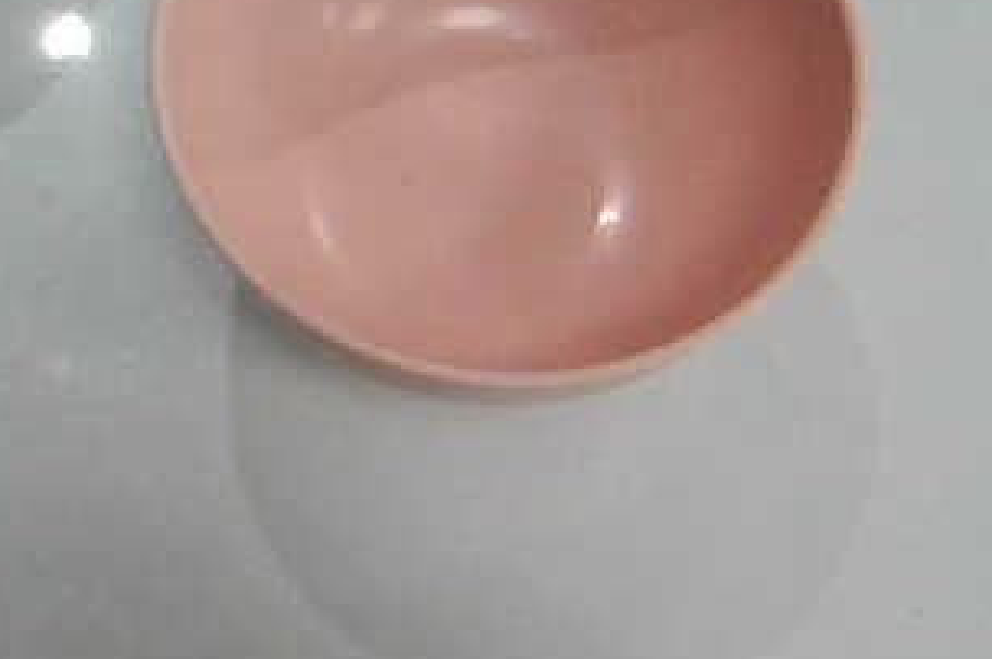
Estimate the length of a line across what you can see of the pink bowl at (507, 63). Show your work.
True size ~ 13.6 cm
Opposite edges: (155, 78), (856, 78)
Size in the image = 856 - 155 = 701 px
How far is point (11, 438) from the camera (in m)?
0.339
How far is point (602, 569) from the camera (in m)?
0.331
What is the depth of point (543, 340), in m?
0.330
